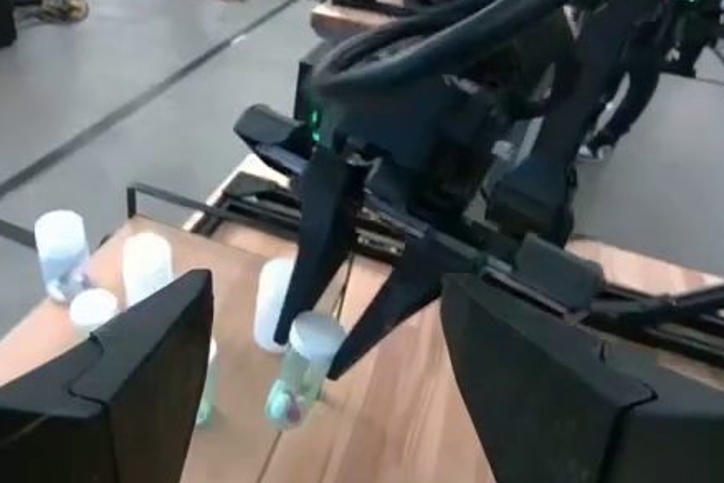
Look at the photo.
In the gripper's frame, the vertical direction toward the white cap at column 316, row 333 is down.
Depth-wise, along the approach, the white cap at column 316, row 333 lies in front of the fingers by 11.2 centimetres.
